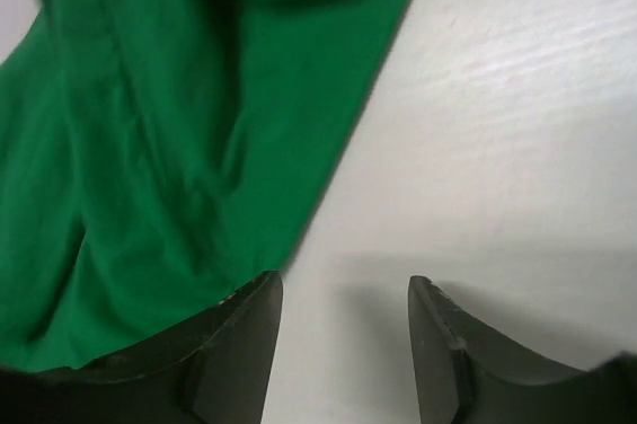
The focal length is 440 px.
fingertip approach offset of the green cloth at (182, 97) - 78 mm
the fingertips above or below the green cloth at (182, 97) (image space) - below
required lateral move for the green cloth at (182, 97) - left
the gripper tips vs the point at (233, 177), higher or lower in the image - lower
